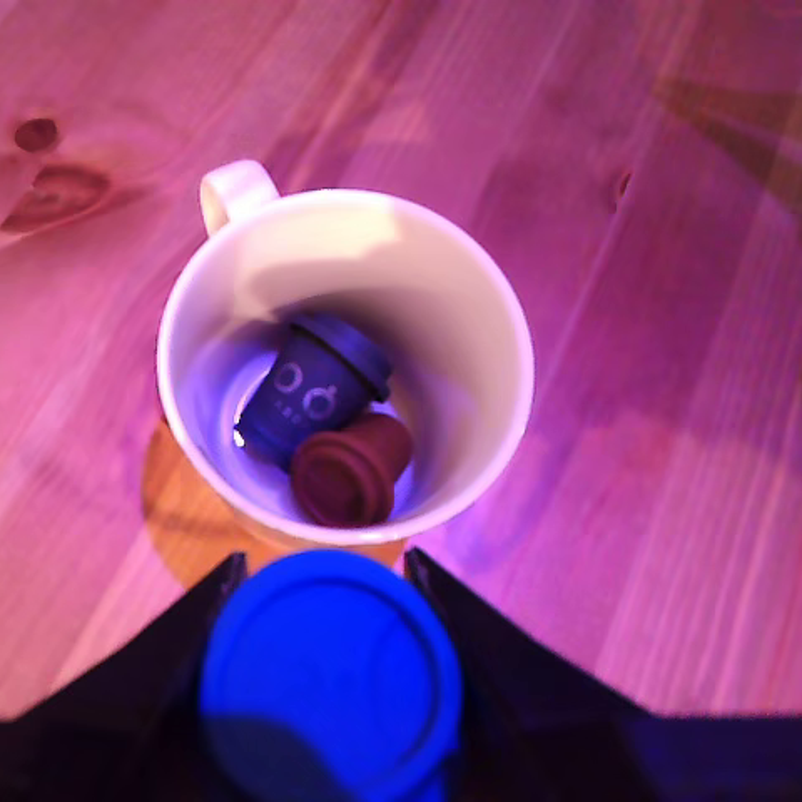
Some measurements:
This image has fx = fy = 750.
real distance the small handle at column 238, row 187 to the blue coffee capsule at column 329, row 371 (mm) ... 54
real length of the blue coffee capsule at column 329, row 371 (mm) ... 44
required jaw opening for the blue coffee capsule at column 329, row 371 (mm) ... 27
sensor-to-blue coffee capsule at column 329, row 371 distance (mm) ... 206
